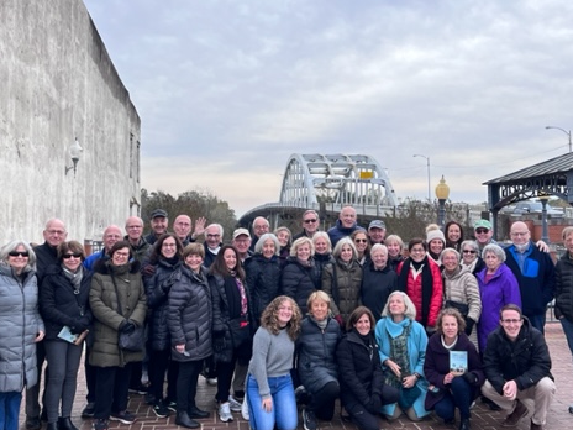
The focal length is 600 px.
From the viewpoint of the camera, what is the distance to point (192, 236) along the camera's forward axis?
7372 millimetres

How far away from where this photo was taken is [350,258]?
244 inches

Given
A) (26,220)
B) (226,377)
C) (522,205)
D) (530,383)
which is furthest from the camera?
(522,205)

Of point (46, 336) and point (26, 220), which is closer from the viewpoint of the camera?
point (46, 336)

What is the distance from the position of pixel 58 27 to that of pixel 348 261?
16.4 meters

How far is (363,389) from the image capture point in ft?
17.6

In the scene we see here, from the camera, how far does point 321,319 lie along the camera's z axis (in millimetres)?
5602

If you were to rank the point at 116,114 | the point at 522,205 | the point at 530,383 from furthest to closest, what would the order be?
the point at 522,205
the point at 116,114
the point at 530,383

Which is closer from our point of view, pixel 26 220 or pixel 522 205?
pixel 26 220

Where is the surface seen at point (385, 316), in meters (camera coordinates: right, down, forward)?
(0.94, 0.96, 5.71)

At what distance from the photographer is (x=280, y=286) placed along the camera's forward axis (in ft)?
20.3

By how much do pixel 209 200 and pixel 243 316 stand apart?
2565 inches

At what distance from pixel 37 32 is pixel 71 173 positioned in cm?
554

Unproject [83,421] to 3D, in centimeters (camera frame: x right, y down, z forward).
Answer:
(-187, 190, 564)

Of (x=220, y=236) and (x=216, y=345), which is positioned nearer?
(x=216, y=345)

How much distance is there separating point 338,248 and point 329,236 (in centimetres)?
99

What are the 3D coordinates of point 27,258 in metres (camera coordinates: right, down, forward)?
(-2.06, 0.35, 4.83)

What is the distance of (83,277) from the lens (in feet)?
17.5

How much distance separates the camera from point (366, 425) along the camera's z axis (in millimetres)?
5231

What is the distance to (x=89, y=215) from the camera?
2399 cm

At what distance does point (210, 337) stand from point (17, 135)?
1188cm

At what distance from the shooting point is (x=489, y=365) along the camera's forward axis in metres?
5.33

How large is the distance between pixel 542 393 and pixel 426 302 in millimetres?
1414
